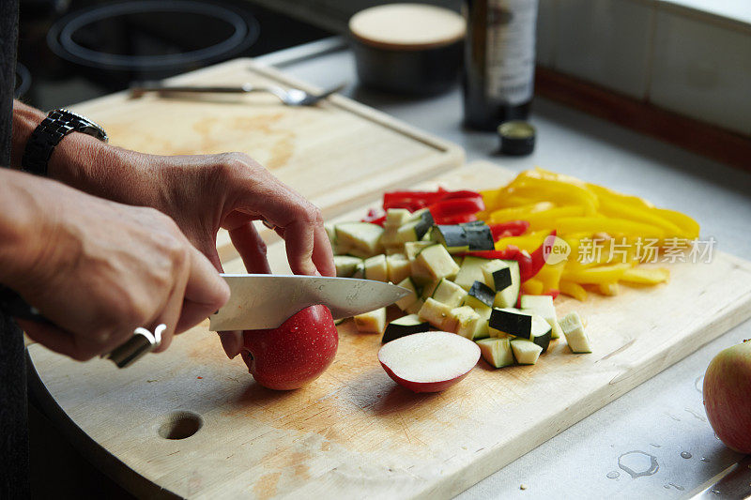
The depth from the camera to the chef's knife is 91.9 centimeters.
